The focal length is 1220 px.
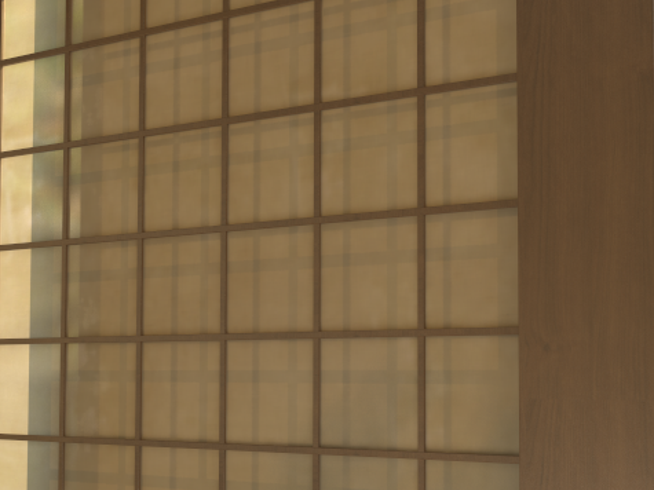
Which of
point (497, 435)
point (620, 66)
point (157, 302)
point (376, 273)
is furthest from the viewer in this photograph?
point (157, 302)

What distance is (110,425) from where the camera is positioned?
2.94 meters

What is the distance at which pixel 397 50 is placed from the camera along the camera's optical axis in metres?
2.61

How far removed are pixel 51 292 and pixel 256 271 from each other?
2.13ft

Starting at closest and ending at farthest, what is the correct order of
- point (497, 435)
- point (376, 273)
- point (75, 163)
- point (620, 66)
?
point (620, 66) < point (497, 435) < point (376, 273) < point (75, 163)

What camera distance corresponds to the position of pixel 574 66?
7.51ft

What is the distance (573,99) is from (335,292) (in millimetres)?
665

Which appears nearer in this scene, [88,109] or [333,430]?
[333,430]

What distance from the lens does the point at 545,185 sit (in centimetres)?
230

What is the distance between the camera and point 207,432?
278 centimetres

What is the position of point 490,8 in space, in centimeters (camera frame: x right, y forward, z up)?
(33, 250, 47)

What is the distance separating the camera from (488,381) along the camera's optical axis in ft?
7.94

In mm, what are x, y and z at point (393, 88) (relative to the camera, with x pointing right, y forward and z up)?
(138, 2605, 328)

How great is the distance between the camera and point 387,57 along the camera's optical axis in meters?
2.62

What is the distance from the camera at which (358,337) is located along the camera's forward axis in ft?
8.50

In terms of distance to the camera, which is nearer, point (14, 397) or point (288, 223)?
point (288, 223)

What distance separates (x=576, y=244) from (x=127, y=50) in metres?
1.31

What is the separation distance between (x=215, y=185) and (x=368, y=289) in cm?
49

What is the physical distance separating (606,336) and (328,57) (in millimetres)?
905

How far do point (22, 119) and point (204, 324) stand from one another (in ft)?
2.73

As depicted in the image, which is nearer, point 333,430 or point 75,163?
point 333,430

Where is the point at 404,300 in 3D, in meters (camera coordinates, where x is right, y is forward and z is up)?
(0.16, 2.54, -0.12)

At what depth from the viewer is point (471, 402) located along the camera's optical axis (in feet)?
7.99
